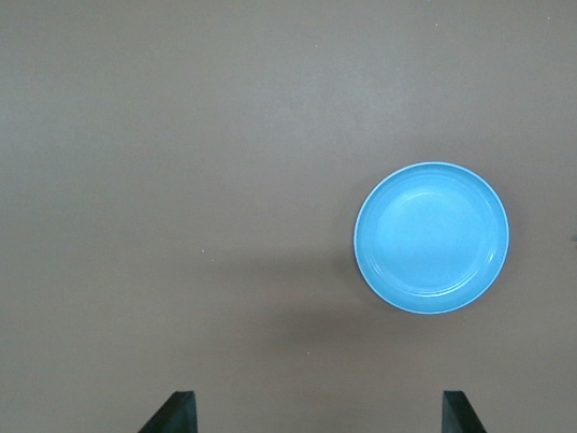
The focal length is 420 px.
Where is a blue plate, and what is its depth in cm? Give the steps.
Pixel: (431, 237)
Endpoints: (354, 237), (508, 237)
Apparent size = 508 - 354 = 154 px
Actual size ≈ 19.7 cm
Depth = focal length * actual size / apparent size = 420 * 19.7 / 154 = 53.7 cm
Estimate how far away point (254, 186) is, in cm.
54.3
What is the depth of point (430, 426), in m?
0.599
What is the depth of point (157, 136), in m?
0.532
